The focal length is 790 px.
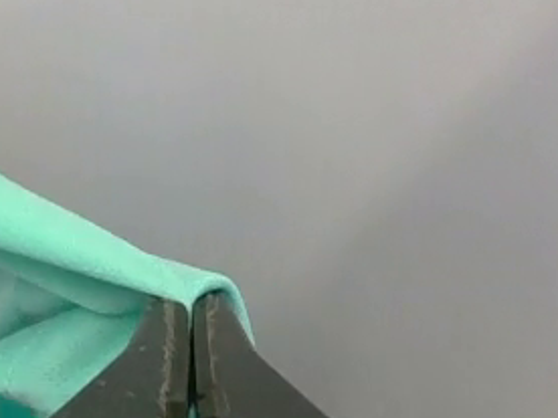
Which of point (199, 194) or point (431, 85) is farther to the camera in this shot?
point (199, 194)

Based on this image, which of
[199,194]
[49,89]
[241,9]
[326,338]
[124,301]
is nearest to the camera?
[124,301]

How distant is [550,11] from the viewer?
0.584 meters

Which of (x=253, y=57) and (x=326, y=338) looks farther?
(x=326, y=338)

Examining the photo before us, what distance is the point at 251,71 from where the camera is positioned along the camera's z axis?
621mm

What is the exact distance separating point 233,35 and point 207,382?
529mm

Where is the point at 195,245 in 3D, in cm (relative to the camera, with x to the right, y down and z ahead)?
(-7.9, 3.4, 73.2)

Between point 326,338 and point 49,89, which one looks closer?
point 49,89

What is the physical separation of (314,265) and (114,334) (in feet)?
1.910

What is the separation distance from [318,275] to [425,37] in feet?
0.823

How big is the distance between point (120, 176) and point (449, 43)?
29.5 centimetres

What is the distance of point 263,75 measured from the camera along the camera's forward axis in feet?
2.044

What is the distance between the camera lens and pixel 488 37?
0.597 metres

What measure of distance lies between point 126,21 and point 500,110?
29.8 centimetres

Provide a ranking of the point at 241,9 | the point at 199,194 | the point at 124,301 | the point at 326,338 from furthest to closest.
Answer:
1. the point at 326,338
2. the point at 199,194
3. the point at 241,9
4. the point at 124,301

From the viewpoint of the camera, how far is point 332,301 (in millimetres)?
765

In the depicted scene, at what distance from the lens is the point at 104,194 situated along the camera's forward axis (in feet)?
2.301

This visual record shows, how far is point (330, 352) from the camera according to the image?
2.655 ft

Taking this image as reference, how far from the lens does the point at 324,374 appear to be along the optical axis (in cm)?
82.9

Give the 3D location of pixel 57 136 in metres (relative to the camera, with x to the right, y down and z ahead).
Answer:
(-0.190, -0.063, 0.665)

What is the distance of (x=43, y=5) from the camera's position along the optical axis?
0.594 m

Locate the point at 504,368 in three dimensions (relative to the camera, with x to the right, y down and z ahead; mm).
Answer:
(221, 158, 808)

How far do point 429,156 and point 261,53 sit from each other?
16.4 centimetres
